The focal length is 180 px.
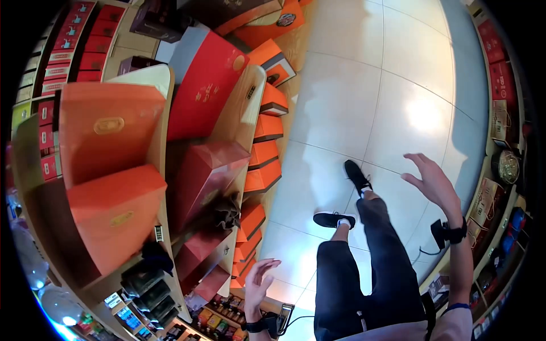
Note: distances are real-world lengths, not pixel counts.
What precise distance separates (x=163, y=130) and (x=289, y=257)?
124.7 cm

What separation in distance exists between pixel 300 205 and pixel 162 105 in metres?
0.988

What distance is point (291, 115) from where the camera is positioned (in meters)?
0.946

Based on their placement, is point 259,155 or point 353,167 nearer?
point 259,155

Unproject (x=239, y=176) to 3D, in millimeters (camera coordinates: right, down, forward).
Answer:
(-127, 16, 697)

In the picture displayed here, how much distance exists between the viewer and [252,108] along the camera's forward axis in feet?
2.006

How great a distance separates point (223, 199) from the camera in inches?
26.85

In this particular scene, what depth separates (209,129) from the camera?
677 millimetres

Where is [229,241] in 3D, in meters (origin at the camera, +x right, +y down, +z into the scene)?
(-0.205, 0.344, 0.803)

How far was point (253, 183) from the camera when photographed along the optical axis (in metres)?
0.754

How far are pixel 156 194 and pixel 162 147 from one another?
0.105 m

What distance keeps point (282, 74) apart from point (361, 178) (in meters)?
0.692

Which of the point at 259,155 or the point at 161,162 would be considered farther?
the point at 259,155

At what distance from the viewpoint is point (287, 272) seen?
4.226ft

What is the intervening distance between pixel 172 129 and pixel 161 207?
284mm

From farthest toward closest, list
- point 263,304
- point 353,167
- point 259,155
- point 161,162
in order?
point 263,304 → point 353,167 → point 259,155 → point 161,162

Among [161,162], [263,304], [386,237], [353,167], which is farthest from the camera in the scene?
[263,304]

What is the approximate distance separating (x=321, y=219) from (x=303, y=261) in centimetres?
46.2

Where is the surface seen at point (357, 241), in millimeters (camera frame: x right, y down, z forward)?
(583, 466, 1006)

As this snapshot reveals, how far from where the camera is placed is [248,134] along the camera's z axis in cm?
64.3

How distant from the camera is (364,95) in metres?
0.822

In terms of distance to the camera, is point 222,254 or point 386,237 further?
point 222,254

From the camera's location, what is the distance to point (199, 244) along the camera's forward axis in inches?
23.37
